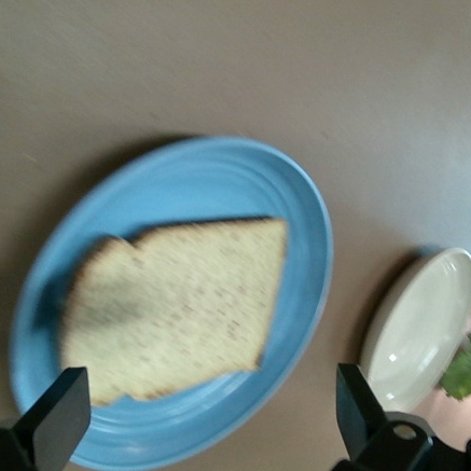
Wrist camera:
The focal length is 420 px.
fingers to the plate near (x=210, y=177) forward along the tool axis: 0.078 m
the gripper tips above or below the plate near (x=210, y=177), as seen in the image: below
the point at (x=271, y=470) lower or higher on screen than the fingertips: lower
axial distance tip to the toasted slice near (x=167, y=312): 0.072 m
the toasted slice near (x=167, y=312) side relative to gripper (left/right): left
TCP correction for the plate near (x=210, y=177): left by 0.007 m and up by 0.078 m
